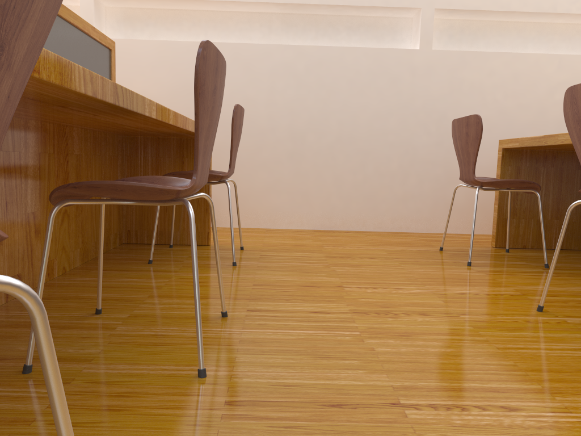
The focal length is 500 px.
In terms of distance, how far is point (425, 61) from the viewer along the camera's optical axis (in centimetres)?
330

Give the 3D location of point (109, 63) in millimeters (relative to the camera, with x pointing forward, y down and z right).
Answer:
(2475, -760, -892)

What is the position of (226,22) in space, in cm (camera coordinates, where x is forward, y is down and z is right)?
(346, -134, -44)

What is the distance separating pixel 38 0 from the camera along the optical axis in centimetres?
34

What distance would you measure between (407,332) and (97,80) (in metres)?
0.97

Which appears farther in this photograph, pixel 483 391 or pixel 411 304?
pixel 411 304

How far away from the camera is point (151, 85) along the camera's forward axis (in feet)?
10.8

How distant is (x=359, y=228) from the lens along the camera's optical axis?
341 centimetres

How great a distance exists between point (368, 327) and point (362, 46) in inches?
102

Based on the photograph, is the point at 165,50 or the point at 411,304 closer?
the point at 411,304

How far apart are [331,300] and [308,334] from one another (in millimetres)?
350

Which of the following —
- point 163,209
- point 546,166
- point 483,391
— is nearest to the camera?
point 483,391

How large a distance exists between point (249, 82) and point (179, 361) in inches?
98.1

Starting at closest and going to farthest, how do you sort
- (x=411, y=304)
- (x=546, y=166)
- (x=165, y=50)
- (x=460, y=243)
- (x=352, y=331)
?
(x=352, y=331)
(x=411, y=304)
(x=546, y=166)
(x=460, y=243)
(x=165, y=50)

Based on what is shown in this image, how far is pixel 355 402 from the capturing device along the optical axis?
3.11ft

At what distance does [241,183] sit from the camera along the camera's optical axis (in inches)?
133

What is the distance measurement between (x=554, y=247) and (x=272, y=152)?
5.88 feet

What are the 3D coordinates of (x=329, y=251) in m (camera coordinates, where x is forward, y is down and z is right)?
(2.57, 0.17, 0.20)

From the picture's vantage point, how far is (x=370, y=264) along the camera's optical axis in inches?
89.5

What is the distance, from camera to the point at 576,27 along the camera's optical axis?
3.50 metres

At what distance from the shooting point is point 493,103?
3.33 metres

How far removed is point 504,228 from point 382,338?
183 cm
